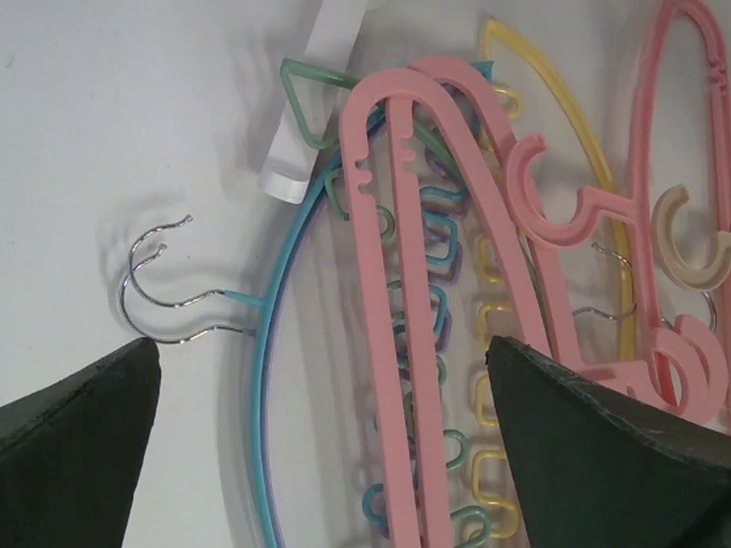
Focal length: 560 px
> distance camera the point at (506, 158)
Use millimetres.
364 millimetres
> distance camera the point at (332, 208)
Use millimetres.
365 millimetres
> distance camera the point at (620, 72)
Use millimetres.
462 millimetres
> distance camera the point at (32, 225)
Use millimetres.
308 millimetres
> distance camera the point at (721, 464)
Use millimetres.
68 millimetres
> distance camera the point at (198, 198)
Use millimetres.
340 millimetres
